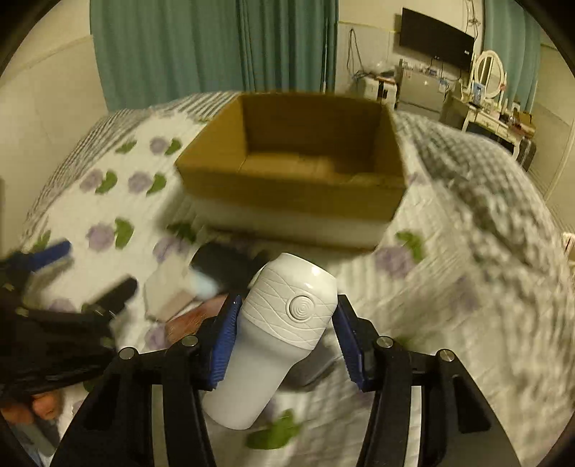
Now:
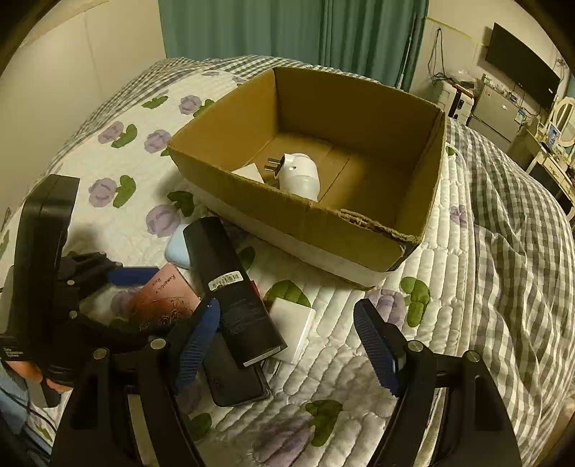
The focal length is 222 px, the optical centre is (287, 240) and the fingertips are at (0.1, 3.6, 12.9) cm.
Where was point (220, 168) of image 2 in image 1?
[228, 171]
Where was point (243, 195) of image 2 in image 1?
[254, 188]
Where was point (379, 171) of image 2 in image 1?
[344, 164]
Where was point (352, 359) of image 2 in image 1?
[389, 304]
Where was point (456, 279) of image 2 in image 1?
[434, 220]
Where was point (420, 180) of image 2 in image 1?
[383, 155]
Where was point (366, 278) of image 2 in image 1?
[373, 233]
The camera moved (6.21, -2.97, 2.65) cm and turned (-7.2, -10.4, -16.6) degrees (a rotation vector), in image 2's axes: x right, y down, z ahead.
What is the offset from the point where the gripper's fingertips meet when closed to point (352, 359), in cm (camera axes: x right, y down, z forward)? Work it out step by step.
Match in image 1: (389, 304)
Lens distortion: large, but it has little effect on this depth
Corrected for the turn = (389, 304) rotated by (7.2, 10.4, 16.6) degrees = (416, 313)
Shift in x = 416 − 352 = 64 px
Pixels from centre = 416 − 287 = 129 px
Depth = (focal length × move right − pixels from centre × move ahead) / shift = (222 × 6.21 − 129 × 2.65) / 64 = (1378.62 − 341.85) / 64 = 1036.77 / 64 = 16.2 cm
Right of the camera ≈ 5.4 cm
Down from the camera ≈ 10.0 cm
From the fingertips = (right, down, depth) − fingertips = (5.4, 10.0, 16.2) − (0.1, 3.6, 12.9) = (5.3, 6.4, 3.3) cm
Would closing now pinch that exact spot? no
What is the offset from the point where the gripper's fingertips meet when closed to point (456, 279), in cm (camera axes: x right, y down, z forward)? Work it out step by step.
Match in image 1: (434, 220)
Lens distortion: large, but it has little effect on this depth
Corrected for the turn = (434, 220) rotated by (7.2, 10.4, 16.6) degrees = (506, 243)
Shift in x = 506 − 456 = 50 px
Pixels from centre = 506 − 287 = 219 px
Depth = (focal length × move right − pixels from centre × move ahead) / shift = (222 × 6.21 − 219 × 2.65) / 50 = (1378.62 − 580.35) / 50 = 798.27 / 50 = 16.0 cm
Right of the camera ≈ 15.7 cm
Down from the camera ≈ 3.6 cm
From the fingertips = (right, down, depth) − fingertips = (15.7, 3.6, 16.0) − (0.1, 3.6, 12.9) = (15.6, 0.0, 3.1) cm
Would closing now pinch that exact spot? no
